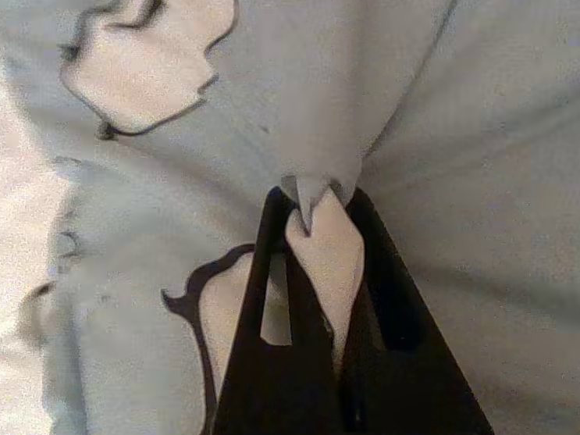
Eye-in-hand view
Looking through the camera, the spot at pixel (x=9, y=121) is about 0.53 m away.
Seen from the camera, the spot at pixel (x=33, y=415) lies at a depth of 0.41 m.
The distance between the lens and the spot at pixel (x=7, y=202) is 0.49 m.
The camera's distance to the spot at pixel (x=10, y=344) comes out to 0.44 m.
